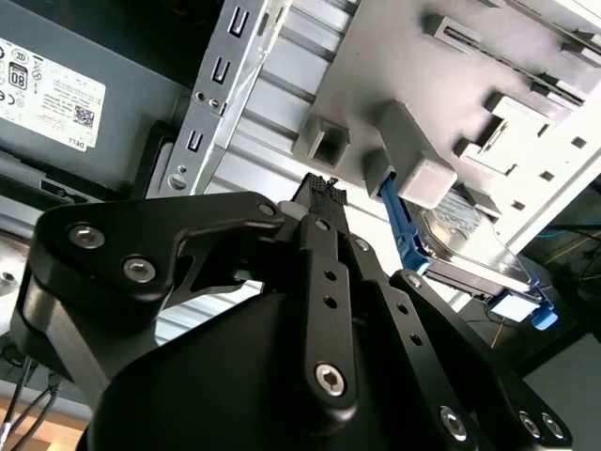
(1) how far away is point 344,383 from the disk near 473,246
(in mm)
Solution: ~242 mm
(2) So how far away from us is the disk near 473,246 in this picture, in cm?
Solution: I'd estimate 27.3 cm.
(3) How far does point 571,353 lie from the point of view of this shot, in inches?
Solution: 59.7 in or so.
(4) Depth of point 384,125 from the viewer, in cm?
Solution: Its depth is about 33.2 cm.
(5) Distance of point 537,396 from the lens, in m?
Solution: Somewhere near 0.090 m.
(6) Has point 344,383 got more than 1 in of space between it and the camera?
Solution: yes
